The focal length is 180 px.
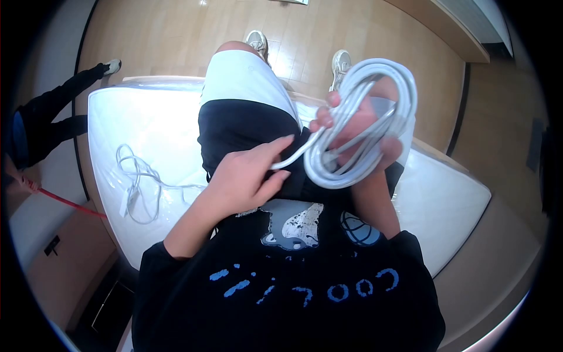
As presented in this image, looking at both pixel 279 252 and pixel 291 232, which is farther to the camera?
pixel 291 232

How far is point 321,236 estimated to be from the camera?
0.274 meters

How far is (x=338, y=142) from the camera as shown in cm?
25.5

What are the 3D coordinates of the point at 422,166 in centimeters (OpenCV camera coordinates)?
(46.0, -1.9, 44.9)

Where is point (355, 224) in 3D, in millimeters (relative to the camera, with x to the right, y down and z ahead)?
(127, 87, 276)

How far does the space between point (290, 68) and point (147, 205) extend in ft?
2.900

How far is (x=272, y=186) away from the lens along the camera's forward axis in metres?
0.248

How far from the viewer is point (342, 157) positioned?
0.252m

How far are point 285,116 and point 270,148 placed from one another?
0.138m

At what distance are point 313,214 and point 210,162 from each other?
211mm

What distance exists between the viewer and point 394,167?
32.1 cm

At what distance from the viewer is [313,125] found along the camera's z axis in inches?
8.92

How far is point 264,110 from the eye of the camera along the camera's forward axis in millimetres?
306

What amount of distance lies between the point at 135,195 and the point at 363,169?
2.465 ft

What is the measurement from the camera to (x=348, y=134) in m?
0.245

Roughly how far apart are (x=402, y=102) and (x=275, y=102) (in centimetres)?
22.8

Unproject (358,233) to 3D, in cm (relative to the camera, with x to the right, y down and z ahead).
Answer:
(12.8, 9.9, 26.2)

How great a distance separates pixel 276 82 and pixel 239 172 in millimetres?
226

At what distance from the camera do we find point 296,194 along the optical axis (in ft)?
1.035
